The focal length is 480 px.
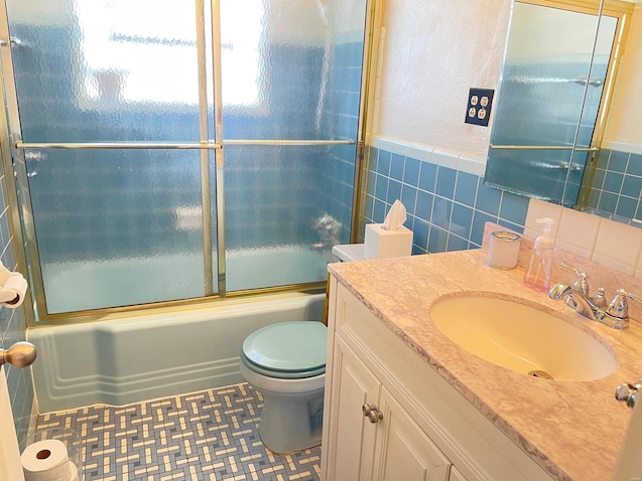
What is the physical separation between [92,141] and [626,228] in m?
1.82

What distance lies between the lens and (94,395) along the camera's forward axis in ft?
6.87

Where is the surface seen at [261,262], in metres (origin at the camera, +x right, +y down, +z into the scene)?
(-0.29, 0.11, 2.36)

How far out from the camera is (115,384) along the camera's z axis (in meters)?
2.10

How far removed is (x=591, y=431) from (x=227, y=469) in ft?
4.65

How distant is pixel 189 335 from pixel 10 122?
1.09 meters

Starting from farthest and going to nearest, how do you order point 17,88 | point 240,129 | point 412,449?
1. point 240,129
2. point 17,88
3. point 412,449

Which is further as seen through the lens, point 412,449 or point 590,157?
point 590,157

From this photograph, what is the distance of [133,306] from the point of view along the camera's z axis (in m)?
2.15

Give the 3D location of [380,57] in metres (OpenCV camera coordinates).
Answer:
(0.27, -0.82, 2.16)

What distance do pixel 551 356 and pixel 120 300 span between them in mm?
1735

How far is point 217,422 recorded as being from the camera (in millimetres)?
2043

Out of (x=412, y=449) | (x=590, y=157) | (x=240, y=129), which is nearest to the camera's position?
(x=412, y=449)

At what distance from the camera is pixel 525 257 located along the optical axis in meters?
1.43

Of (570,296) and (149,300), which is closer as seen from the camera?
(570,296)

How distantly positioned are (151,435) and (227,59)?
1.56 meters

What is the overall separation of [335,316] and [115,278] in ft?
3.89

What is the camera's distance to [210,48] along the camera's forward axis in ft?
6.39

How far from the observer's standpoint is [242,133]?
6.91ft

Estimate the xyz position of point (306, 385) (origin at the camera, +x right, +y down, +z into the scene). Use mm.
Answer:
(-51, 524, 1744)

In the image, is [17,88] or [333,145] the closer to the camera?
[17,88]

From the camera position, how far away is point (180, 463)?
1814mm

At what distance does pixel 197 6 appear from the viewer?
1.89 m
